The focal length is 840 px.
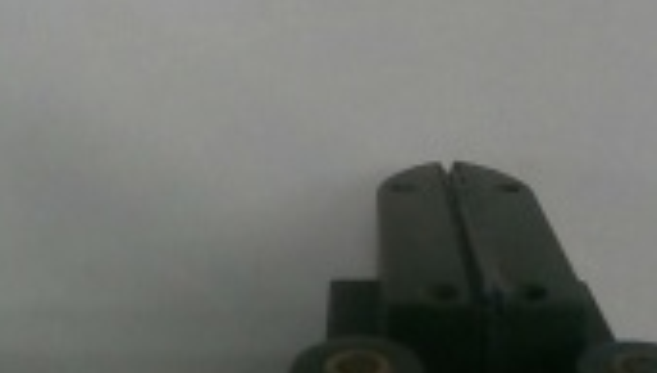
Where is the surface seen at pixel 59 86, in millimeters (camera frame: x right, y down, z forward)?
(-37, -14, 116)

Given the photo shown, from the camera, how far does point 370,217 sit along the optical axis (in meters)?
0.111

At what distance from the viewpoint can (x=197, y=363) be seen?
0.364 feet

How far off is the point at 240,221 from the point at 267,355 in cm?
1.8

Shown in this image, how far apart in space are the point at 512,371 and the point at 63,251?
66 millimetres

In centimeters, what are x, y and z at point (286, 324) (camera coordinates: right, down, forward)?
(-0.5, 1.8, 11.1)

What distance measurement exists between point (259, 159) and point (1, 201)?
0.035m

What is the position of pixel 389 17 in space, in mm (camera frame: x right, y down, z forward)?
(8, -23, 114)

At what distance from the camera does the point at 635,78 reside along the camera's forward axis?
111mm

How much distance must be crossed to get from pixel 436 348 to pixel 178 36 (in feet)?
0.205

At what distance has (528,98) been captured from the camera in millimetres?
111

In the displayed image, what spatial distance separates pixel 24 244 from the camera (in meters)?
0.114

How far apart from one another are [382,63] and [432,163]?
1.5 centimetres

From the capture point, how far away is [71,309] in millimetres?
113

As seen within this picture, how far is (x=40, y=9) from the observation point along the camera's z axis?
0.386 ft

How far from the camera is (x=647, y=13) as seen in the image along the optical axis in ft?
0.365

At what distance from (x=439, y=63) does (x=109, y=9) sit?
1.81 inches

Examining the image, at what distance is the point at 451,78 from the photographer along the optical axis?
4.42 inches
